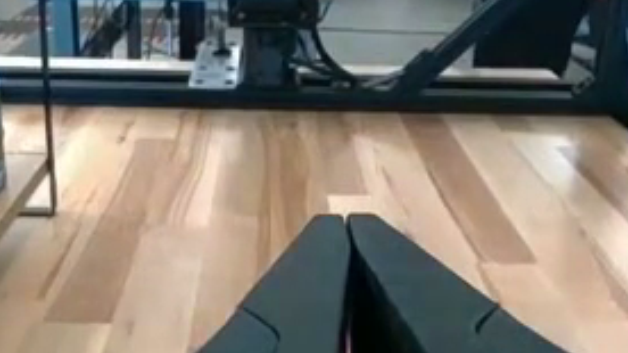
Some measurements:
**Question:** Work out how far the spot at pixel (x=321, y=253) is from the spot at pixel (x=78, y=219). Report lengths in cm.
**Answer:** 46.6 cm

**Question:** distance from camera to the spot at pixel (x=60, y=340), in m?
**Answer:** 0.396 m

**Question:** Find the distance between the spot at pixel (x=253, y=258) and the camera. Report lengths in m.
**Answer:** 0.484 m

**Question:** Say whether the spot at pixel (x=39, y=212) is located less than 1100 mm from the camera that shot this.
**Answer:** Yes

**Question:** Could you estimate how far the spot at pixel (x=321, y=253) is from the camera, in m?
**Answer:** 0.091 m

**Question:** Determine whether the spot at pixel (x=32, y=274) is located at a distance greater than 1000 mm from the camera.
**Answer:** No

